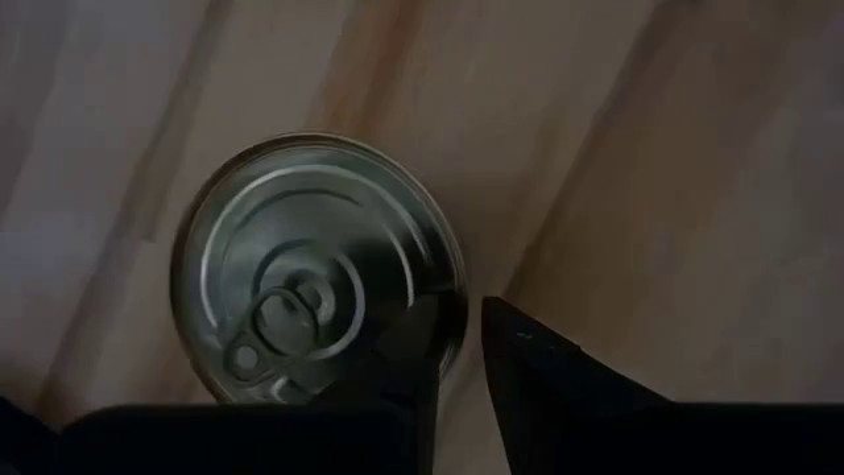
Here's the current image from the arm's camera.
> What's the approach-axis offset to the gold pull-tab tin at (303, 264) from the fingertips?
Looks like 0.5 centimeters.
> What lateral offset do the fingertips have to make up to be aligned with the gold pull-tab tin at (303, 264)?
That's 4.2 centimeters to the left.
